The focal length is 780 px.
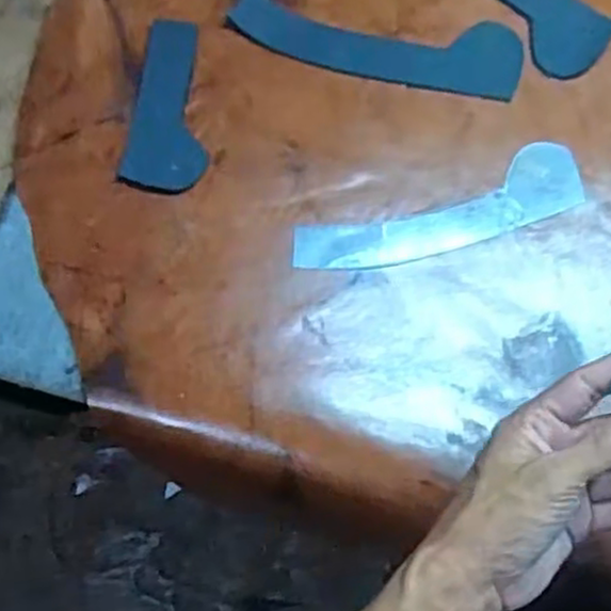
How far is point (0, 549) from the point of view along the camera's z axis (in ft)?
4.40

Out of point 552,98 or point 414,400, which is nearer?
point 414,400

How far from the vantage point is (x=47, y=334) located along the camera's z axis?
20.47 inches

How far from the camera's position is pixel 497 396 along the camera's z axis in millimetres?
494

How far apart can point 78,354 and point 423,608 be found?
0.28m

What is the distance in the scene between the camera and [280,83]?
56.3 centimetres

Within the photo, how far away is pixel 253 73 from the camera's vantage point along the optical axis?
56.5cm

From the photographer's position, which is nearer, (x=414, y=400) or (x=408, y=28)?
(x=414, y=400)

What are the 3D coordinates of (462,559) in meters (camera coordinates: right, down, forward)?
(0.072, 0.117, 0.349)

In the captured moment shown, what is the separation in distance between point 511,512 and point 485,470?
25mm

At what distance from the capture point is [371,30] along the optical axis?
57.2 centimetres

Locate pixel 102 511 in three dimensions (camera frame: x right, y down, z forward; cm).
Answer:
(-34.5, 35.6, 135.3)

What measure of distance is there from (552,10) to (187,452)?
1.300ft

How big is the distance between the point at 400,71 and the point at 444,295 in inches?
6.58

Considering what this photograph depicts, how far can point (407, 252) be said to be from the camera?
52.5 centimetres

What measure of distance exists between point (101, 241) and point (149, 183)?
5.1 cm

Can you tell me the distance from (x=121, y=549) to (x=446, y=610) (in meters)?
1.11

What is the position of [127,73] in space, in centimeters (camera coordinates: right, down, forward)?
(-12.2, -15.9, 56.6)

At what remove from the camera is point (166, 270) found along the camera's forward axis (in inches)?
20.83

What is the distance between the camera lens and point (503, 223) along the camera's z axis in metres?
0.53
